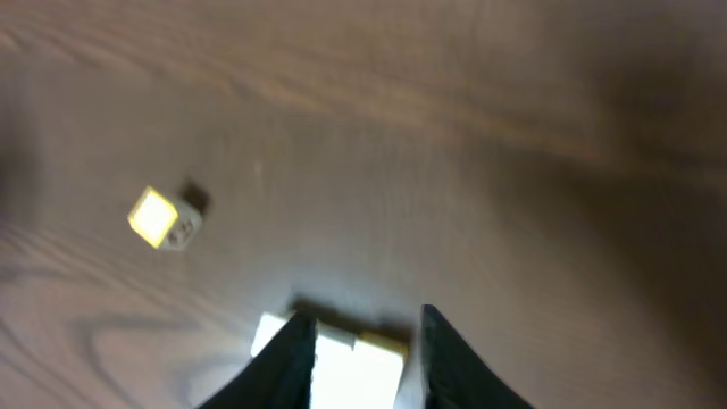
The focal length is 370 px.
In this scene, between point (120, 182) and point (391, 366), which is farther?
point (120, 182)

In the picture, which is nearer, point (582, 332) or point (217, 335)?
point (582, 332)

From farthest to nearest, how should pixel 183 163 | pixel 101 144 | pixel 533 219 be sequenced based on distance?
pixel 101 144, pixel 183 163, pixel 533 219

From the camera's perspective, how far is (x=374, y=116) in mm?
274

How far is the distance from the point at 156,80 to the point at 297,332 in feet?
1.06

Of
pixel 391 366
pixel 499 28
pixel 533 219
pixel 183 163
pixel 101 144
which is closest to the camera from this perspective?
pixel 391 366

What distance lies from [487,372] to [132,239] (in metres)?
0.31

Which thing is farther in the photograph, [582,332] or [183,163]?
[183,163]

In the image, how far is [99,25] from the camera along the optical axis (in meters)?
0.34

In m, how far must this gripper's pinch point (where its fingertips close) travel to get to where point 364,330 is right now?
0.16

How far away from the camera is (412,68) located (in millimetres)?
274

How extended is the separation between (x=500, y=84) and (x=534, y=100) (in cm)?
2.6

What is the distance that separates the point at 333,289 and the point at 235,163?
12.6 cm

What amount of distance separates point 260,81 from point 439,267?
20.2 cm

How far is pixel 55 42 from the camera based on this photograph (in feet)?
1.16

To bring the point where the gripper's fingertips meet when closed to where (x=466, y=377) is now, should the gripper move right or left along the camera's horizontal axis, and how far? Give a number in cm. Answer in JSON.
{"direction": "right", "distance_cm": 1.8}

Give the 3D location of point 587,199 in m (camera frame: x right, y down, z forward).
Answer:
(0.146, -0.002, 0.235)

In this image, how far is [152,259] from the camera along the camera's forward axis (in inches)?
11.46

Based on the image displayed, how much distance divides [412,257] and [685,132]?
0.19 meters

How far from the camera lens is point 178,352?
27.3 cm

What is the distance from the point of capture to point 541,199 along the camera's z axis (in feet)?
0.79

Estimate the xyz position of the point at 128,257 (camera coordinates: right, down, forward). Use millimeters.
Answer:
(-187, 44, 296)

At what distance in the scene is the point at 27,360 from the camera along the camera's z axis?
0.30 metres

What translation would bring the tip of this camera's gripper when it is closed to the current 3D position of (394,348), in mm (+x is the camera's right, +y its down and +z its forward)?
(23, 60, 144)

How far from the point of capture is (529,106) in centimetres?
25.2

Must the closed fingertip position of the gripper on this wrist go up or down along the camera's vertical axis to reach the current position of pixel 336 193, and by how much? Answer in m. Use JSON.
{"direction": "up", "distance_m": 0.041}

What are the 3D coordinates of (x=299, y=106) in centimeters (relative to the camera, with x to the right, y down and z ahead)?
(-4.7, -7.5, 28.8)
